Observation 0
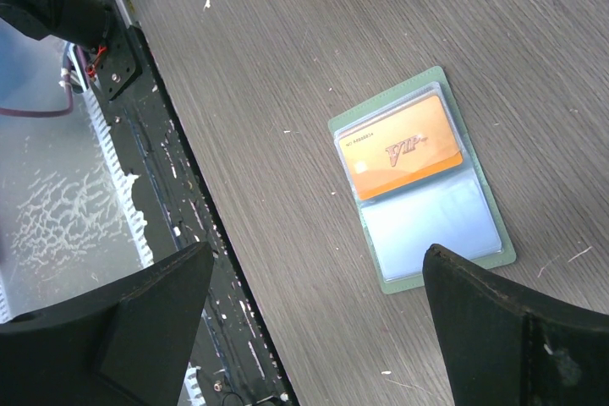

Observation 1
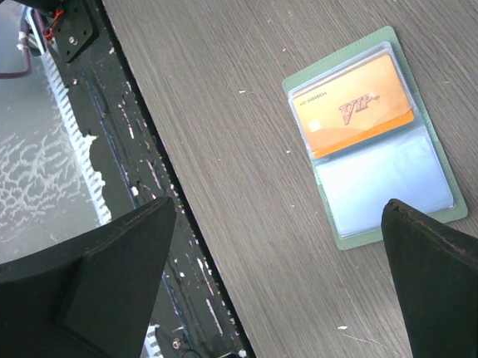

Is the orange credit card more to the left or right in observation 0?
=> Right
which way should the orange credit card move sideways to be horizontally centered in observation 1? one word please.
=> Left
